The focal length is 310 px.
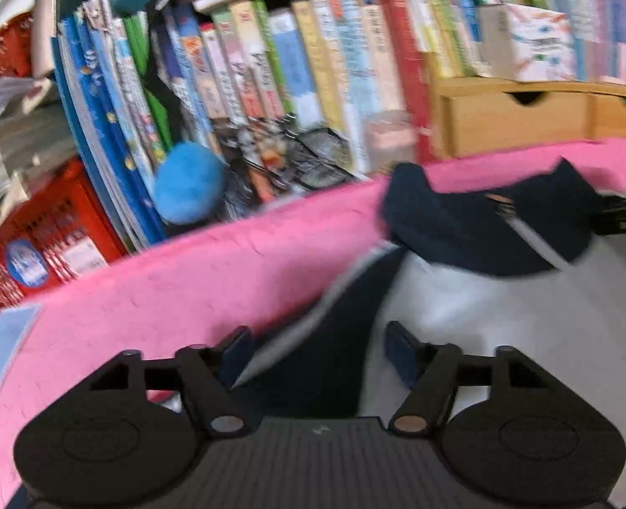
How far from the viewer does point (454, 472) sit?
1.66 inches

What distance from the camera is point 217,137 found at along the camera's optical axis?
11.64 inches

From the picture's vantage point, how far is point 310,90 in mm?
291

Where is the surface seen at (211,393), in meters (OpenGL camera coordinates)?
(-0.026, -0.035, -0.072)

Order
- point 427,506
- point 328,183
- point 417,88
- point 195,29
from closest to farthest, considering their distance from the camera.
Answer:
point 427,506
point 195,29
point 417,88
point 328,183

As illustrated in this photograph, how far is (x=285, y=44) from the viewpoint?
26.1cm

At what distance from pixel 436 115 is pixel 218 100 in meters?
0.223

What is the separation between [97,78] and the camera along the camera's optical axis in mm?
219

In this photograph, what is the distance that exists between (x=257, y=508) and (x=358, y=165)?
0.320 meters

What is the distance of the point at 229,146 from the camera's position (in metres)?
0.303

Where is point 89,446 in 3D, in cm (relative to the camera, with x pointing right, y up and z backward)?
(-4.6, -3.8, -4.2)

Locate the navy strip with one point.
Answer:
[321,363]

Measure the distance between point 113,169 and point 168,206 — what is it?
82mm

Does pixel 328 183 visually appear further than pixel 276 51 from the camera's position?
Yes

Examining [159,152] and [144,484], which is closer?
[144,484]

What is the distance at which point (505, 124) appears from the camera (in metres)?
0.272

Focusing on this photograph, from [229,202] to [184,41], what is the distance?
180mm

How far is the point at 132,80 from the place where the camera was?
235 millimetres
